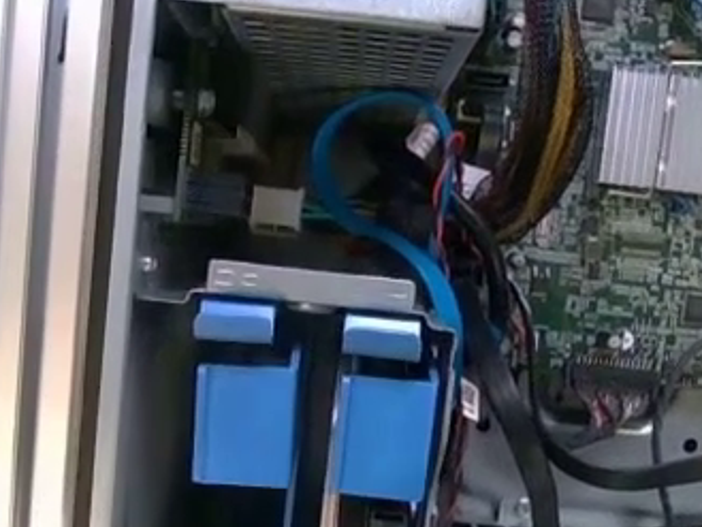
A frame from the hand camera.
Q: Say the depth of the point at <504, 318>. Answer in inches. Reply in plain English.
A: The distance between the lens and the point at <504, 318> is 9.5 in.
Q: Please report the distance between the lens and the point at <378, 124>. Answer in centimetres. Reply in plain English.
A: From where the picture was taken, the point at <378, 124> is about 25.5 cm away.
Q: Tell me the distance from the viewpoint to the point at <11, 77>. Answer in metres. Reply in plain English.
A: The estimated depth of the point at <11, 77> from the camera is 0.336 m.
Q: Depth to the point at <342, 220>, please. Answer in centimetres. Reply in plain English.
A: Measured from the camera, the point at <342, 220> is 24.1 cm away.
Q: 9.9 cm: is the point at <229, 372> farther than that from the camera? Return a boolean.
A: true
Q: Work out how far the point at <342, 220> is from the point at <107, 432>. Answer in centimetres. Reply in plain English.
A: The real-world distance between the point at <342, 220> and the point at <107, 432> is approximately 9.8 cm.
